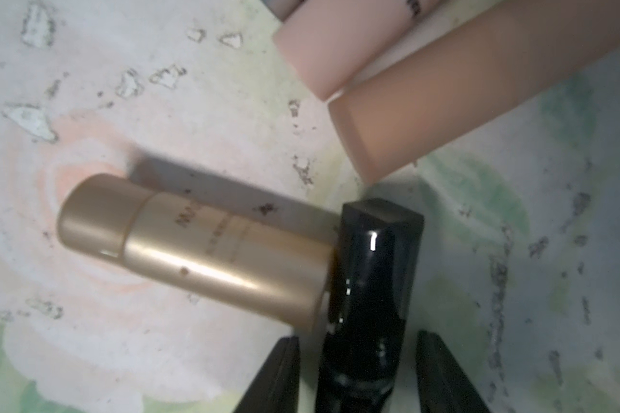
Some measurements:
Prompt: End effector frame, image vertical: up or down toward the gold-based tube seen at (182, 242)?
Response: To aim directly at the gold-based tube seen at (182, 242), the end effector must shift, in its own camera frame, up.

Prompt: Is the gold-based tube seen at (182, 242) leftward or rightward of the gripper?
Response: The lateral correction needed for the gold-based tube seen at (182, 242) is to the left.

Prompt: How far into the scene is the gold-based tube seen at (182, 242), counting from the camera?
Response: The distance between the lens and the gold-based tube seen at (182, 242) is 2.9 inches.

